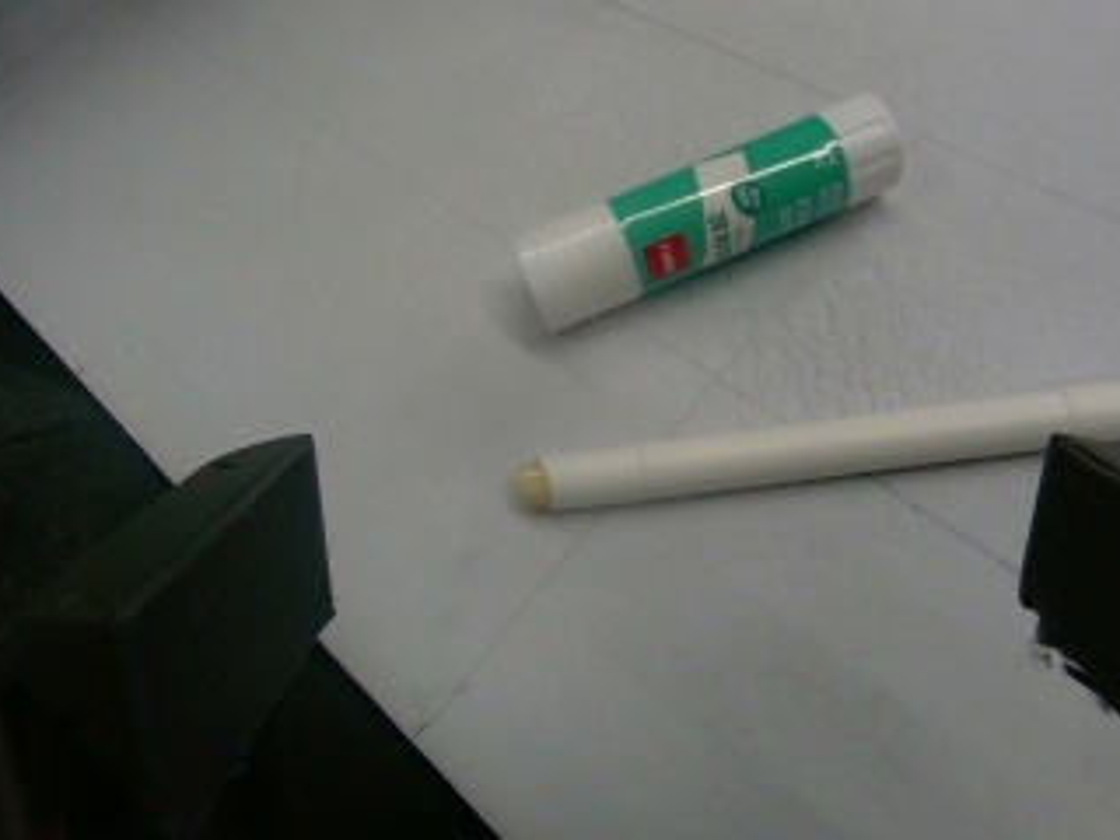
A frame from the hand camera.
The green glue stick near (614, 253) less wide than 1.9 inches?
Yes.
